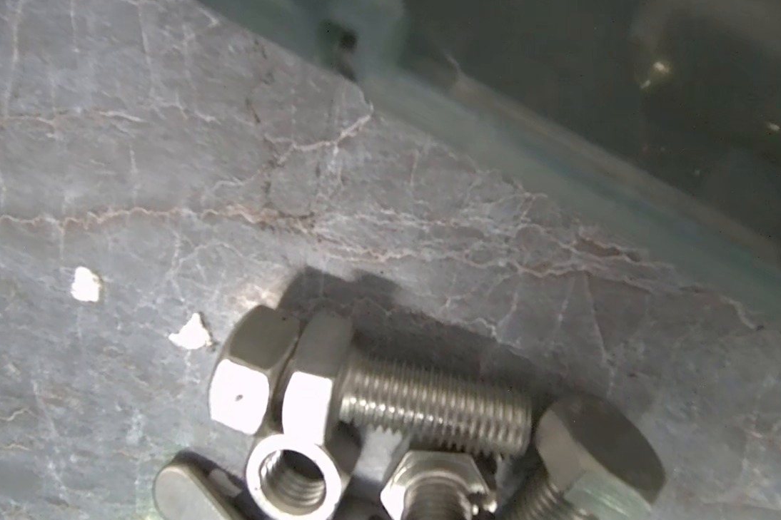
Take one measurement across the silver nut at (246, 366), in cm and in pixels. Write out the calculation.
Physical size ≈ 1.3 cm
Edges: (219, 356), (281, 379)
Apparent size = √((281 − 219)² + (379 − 356)²) = 66 px
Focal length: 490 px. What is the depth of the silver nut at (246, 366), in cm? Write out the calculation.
Depth = focal length × physical size ÷ apparent size = 490 × 1.3 ÷ 66 = 9.7 cm
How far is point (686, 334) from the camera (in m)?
0.104
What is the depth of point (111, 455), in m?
0.136
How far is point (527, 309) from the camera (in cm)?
10.8
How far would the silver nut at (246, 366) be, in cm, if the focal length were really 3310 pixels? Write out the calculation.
Depth = focal length × physical size ÷ apparent size = 3310 × 1.3 ÷ 66 = 65.2 cm
